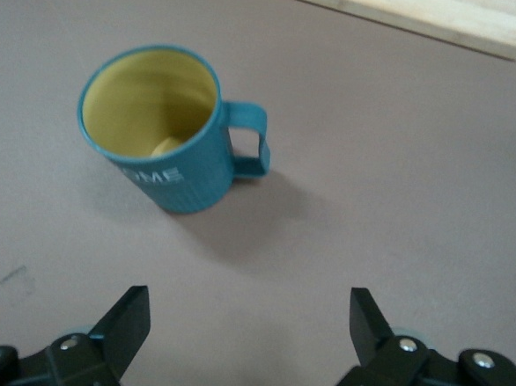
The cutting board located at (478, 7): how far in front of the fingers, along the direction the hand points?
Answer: That'd be 180 millimetres.
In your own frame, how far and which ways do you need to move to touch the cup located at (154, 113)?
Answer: About 78 millimetres left, 103 millimetres up and 103 millimetres forward.
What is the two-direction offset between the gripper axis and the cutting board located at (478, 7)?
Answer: To line the gripper up with the cutting board located at (478, 7) in its own frame, it should move 209 millimetres right and 212 millimetres up.
